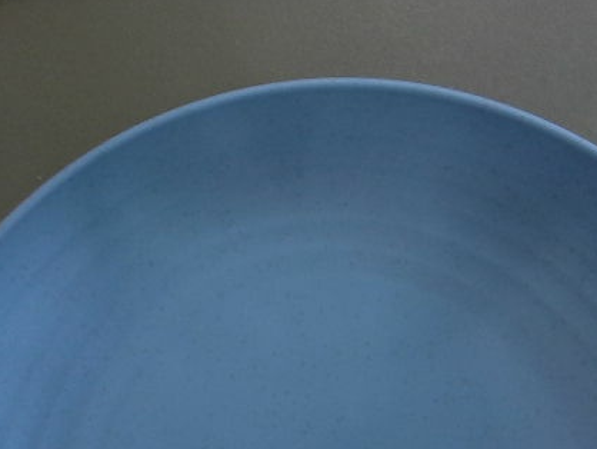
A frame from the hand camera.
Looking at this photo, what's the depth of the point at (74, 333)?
~16.9 centimeters
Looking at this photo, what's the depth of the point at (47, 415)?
~16.6 centimeters
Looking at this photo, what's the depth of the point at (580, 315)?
~17.2 centimeters
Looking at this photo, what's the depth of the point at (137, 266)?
~17.5 centimeters
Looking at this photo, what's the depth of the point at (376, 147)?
~17.5 centimeters
